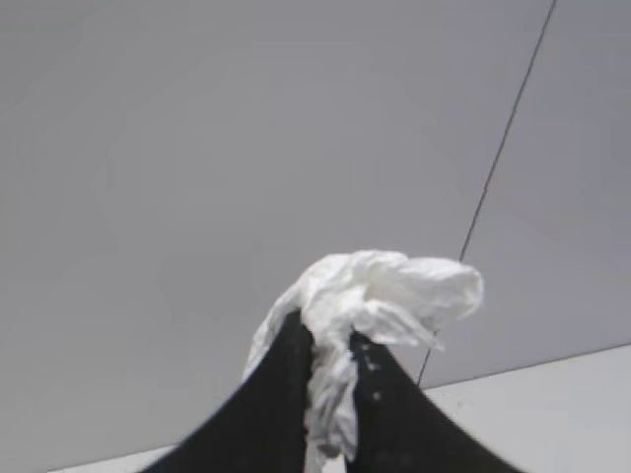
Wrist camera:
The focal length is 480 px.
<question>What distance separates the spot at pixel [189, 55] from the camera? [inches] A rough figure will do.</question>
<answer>Somewhere near 10 in.</answer>
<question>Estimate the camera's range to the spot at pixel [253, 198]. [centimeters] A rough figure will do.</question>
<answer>The spot at pixel [253, 198] sits about 31 cm away.</answer>
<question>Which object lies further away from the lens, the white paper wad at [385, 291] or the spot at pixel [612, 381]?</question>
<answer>The spot at pixel [612, 381], it's more distant.</answer>
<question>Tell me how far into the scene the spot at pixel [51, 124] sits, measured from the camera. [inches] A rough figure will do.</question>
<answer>Somewhere near 10 in.</answer>
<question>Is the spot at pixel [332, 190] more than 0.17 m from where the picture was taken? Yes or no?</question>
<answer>yes</answer>
